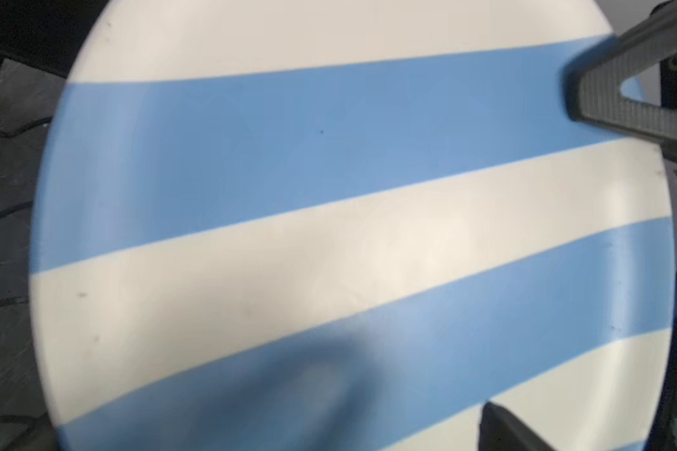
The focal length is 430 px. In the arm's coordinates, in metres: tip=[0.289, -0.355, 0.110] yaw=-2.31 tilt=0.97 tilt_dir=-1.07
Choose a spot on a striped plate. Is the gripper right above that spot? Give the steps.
Striped plate: at (342, 243)
Where the gripper would land: (263, 417)
Offset right in the picture ~ 0.016 m
Offset up in the picture ~ 0.039 m
Picture right, in the arm's axes = (cos(yaw), sin(yaw)) = (cos(-2.31), sin(-2.31)) = (-0.674, -0.739)
Picture up, in the arm's axes = (-sin(yaw), cos(yaw)) = (0.739, -0.674)
Move = offset right * picture right + offset up * picture up = 0.016 * (-0.674, -0.739) + 0.039 * (0.739, -0.674) = (0.018, -0.038) m
Goal = tip + move = (0.289, -0.355) + (0.018, -0.038) = (0.307, -0.393) m
Distance to move = sqrt(0.018**2 + (-0.038)**2) = 0.042 m
Lined up (within 0.02 m)? 0.042 >= 0.02, so no
